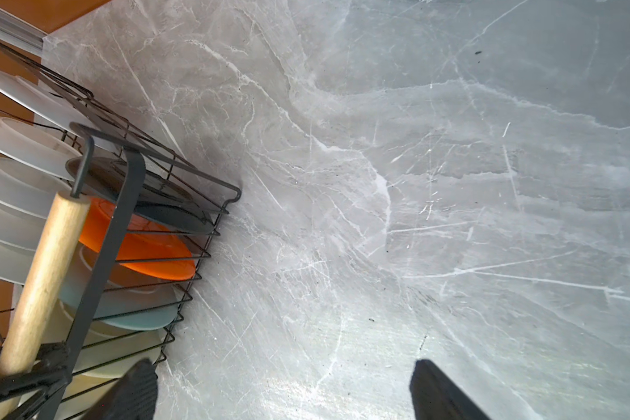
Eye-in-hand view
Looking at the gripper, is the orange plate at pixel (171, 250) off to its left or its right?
Left
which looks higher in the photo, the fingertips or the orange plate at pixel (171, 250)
The orange plate at pixel (171, 250)
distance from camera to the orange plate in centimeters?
Approx. 31.5 cm
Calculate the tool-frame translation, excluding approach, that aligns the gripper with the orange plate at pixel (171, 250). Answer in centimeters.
11.9 cm to the left and 9.5 cm down
